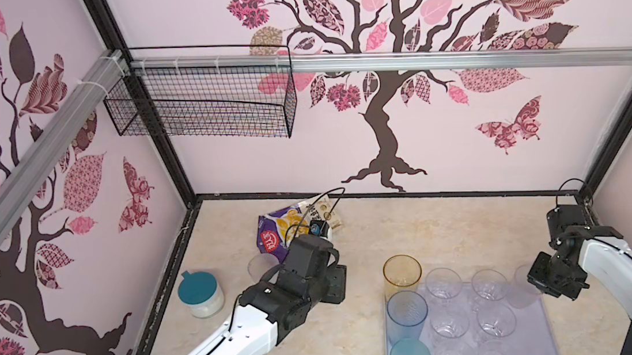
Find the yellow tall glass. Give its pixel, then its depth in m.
(404, 273), 0.905 m
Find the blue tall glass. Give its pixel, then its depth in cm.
(402, 321), 81.7 cm
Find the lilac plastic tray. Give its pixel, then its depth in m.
(469, 337), 0.949 m
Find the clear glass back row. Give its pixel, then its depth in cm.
(492, 325), 95.6 cm
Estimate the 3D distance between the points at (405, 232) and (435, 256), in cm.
11.5
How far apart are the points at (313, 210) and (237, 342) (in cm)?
67.9
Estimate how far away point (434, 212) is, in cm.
120.0
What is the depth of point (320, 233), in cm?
73.2
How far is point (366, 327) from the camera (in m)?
0.972
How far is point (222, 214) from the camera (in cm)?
119.6
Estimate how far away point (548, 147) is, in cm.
117.9
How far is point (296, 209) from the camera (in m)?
1.187
